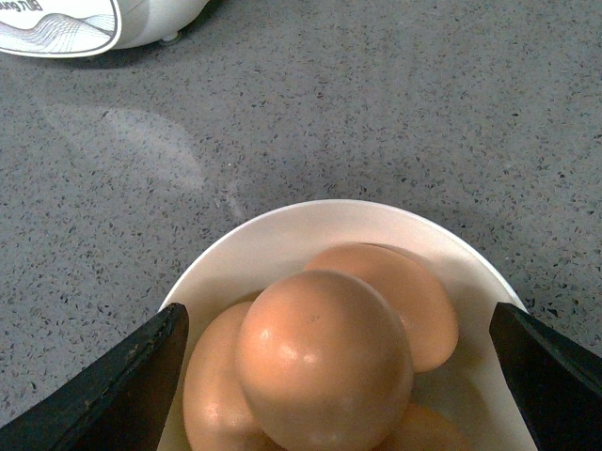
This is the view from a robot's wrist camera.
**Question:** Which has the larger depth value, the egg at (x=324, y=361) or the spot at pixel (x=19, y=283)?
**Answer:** the spot at pixel (x=19, y=283)

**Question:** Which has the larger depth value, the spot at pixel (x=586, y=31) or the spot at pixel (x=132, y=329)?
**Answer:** the spot at pixel (x=586, y=31)

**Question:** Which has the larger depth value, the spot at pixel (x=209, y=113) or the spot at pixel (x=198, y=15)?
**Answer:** the spot at pixel (x=198, y=15)

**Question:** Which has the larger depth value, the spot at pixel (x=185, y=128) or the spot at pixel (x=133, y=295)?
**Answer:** the spot at pixel (x=185, y=128)

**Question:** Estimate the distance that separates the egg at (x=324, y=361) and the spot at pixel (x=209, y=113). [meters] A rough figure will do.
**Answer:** approximately 0.19 m

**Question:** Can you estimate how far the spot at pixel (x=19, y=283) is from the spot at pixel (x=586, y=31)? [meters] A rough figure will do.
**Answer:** approximately 0.34 m

